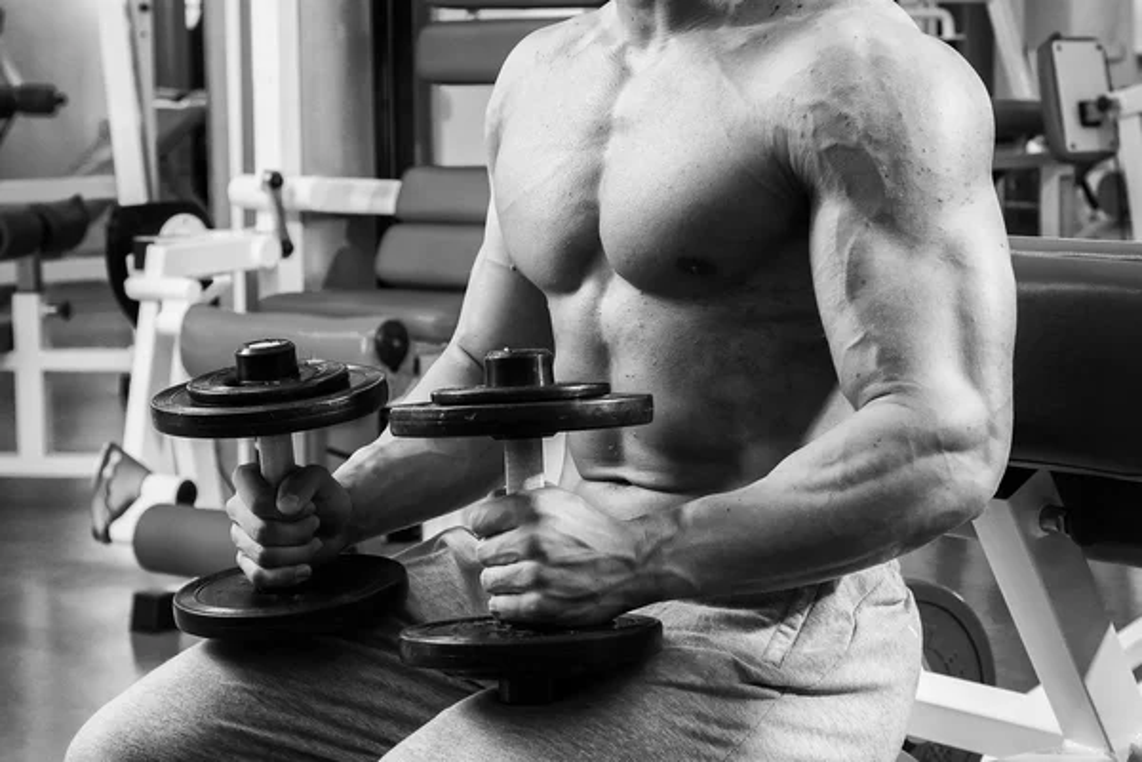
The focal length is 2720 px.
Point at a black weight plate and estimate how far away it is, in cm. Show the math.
Pixel: (520, 418)
Endpoints: (389, 423), (653, 410)
Apparent size = √((653 − 389)² + (423 − 410)²) = 264 px
Real size ≈ 18.0 cm
Distance = focal length × real size / apparent size = 2720 × 18.0 / 264 = 185.5 cm
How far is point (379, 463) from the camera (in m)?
2.273
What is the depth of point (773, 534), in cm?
190.4
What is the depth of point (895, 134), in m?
1.963
